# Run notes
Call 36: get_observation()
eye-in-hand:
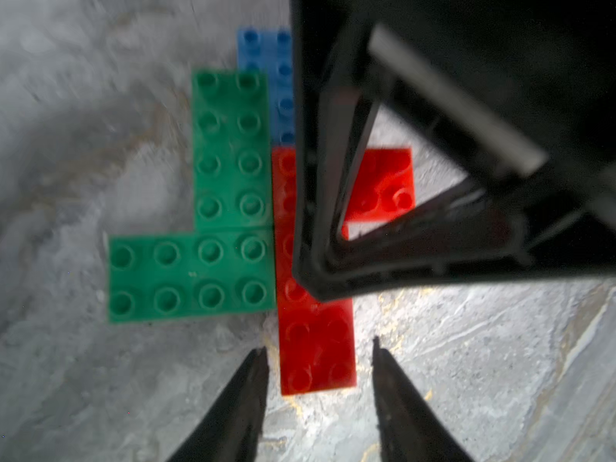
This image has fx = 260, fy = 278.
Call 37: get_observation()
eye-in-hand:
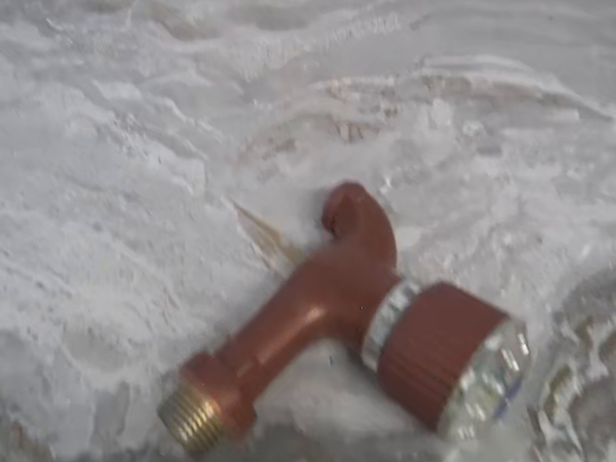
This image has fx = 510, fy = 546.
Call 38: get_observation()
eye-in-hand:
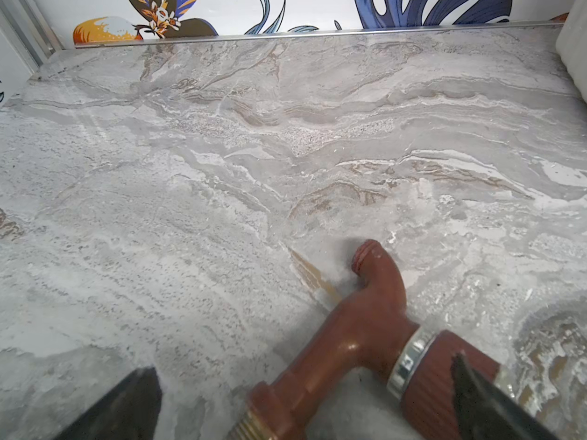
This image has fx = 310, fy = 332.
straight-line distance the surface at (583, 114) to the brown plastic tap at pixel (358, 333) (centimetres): 26.9
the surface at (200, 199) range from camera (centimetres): 22.1
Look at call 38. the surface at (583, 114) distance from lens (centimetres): 24.5
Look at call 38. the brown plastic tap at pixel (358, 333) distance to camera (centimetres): 13.6
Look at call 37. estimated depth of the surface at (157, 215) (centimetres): 21.5
